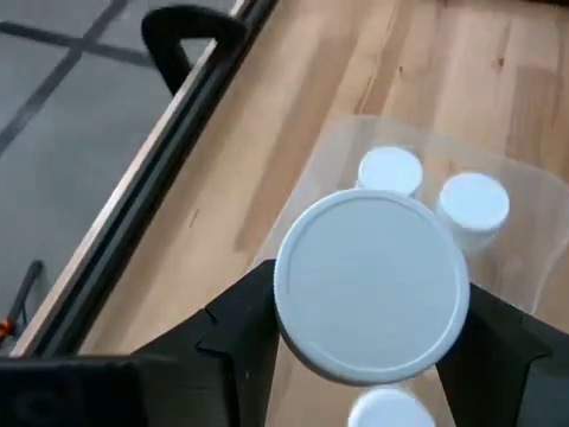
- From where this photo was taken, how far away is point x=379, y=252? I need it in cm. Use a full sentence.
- The depth of point x=379, y=252 is 7.5 centimeters.
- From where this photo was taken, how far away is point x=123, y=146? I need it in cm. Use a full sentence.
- The depth of point x=123, y=146 is 157.3 centimeters.
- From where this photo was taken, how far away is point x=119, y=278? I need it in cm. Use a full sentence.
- The depth of point x=119, y=278 is 29.5 centimeters.
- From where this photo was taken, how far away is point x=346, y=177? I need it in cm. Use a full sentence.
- The depth of point x=346, y=177 is 30.5 centimeters.
